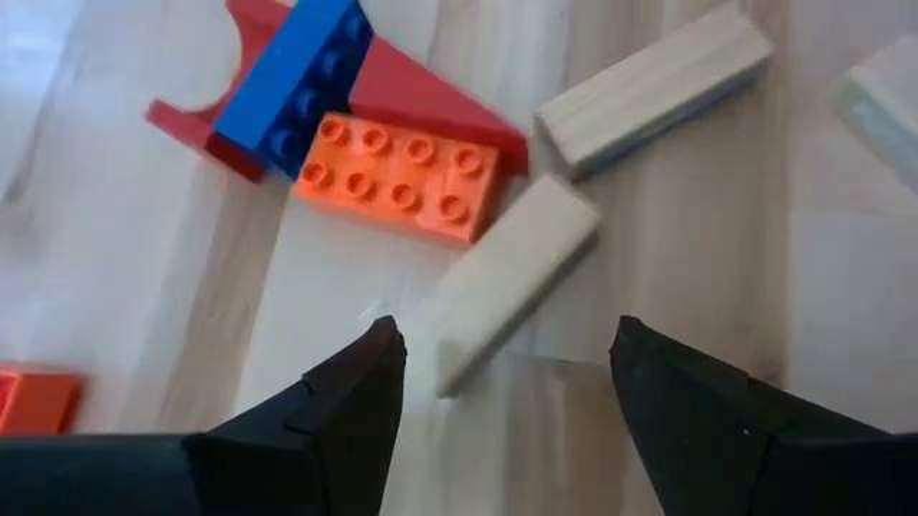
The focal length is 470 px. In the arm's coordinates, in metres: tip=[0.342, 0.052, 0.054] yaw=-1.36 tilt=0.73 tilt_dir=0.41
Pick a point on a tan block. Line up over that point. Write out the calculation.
Tan block: pixel (511, 280)
Where the gripper would land: (519, 367)
Gap right in the picture ~ 0.000 m
Gap up in the picture ~ 0.024 m
Picture right, in the arm's axes = (cos(yaw), sin(yaw)) = (cos(-1.36), sin(-1.36)) = (0.209, -0.978)
Picture up, in the arm's axes = (-sin(yaw), cos(yaw)) = (0.978, 0.209)
Move = gap right * picture right + gap up * picture up = 0.000 * (0.209, -0.978) + 0.024 * (0.978, 0.209) = (0.023, 0.005) m
New position = tip + move = (0.342, 0.052) + (0.023, 0.005) = (0.365, 0.057) m
Distance to move = sqrt(0.023**2 + 0.005**2) = 0.024 m
Lined up before the move (within 0.02 m)? 0.024 >= 0.02, so no
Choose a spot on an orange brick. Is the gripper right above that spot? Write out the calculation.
Orange brick: pixel (402, 162)
Where the gripper would land: (519, 367)
Gap right in the picture ~ -0.032 m
Gap up in the picture ~ 0.062 m
Picture right, in the arm's axes = (cos(yaw), sin(yaw)) = (cos(-1.36), sin(-1.36)) = (0.209, -0.978)
Picture up, in the arm's axes = (-sin(yaw), cos(yaw)) = (0.978, 0.209)
Move = gap right * picture right + gap up * picture up = -0.032 * (0.209, -0.978) + 0.062 * (0.978, 0.209) = (0.054, 0.044) m
New position = tip + move = (0.342, 0.052) + (0.054, 0.044) = (0.396, 0.096) m
Distance to move = sqrt(0.054**2 + 0.044**2) = 0.070 m
Lined up (within 0.02 m)? 0.070 >= 0.02, so no
